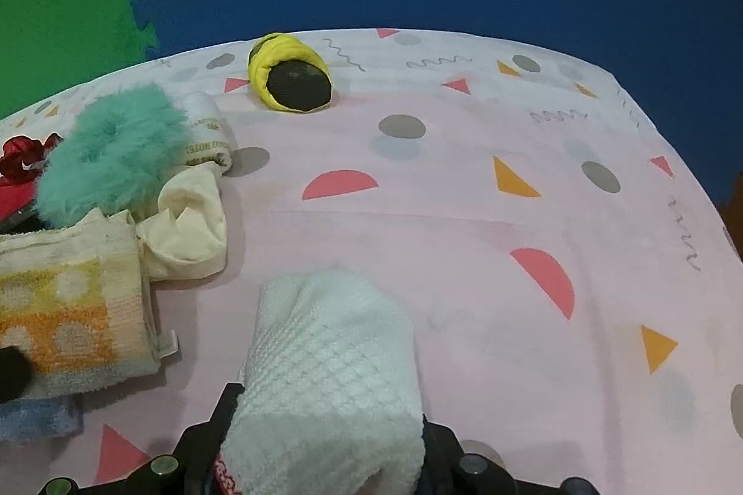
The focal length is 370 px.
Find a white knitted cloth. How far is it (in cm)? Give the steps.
Position in the image: (333, 390)
Edge pixels: (233, 416), (420, 392)
Apparent size = √((420 - 233)² + (416 - 392)²) = 189 px
Real size ≈ 4.9 cm
Distance from the camera = focal length × real size / apparent size = 370 × 4.9 / 189 = 9.6 cm
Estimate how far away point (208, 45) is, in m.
0.356
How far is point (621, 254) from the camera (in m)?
0.149
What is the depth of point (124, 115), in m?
0.150
